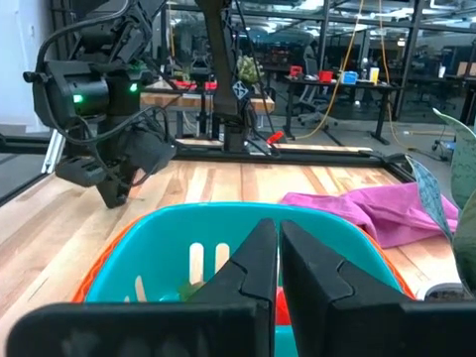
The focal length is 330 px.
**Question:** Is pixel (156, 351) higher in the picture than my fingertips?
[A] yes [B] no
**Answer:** B

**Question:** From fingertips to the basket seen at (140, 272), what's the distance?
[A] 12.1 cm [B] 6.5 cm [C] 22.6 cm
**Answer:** C

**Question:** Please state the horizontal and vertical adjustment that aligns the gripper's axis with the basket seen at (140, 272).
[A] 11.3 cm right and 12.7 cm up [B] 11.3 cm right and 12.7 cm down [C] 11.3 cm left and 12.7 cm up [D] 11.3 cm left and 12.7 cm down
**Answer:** D

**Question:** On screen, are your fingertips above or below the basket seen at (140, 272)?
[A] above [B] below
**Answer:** A

